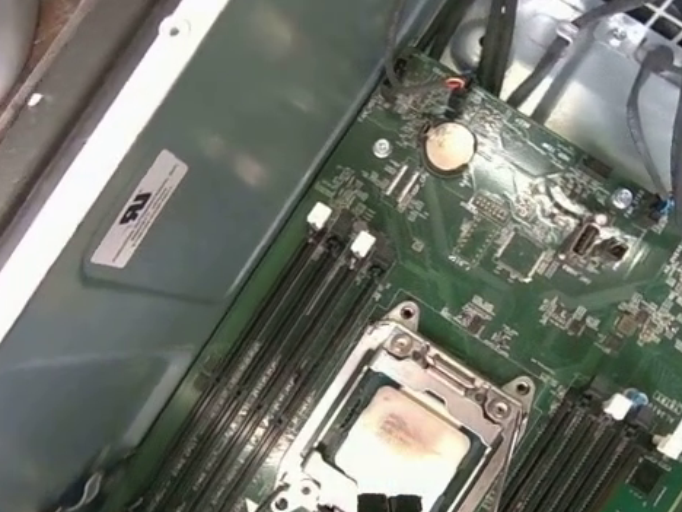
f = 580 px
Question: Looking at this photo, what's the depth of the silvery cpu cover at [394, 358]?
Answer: 22.9 centimetres

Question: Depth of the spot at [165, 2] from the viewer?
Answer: 10.0 centimetres

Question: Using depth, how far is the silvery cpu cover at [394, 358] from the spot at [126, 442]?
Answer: 11.6 centimetres

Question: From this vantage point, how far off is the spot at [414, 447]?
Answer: 22.3 centimetres

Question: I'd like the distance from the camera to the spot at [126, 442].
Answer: 23.6 centimetres

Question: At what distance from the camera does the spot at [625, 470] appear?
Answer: 21.6 centimetres

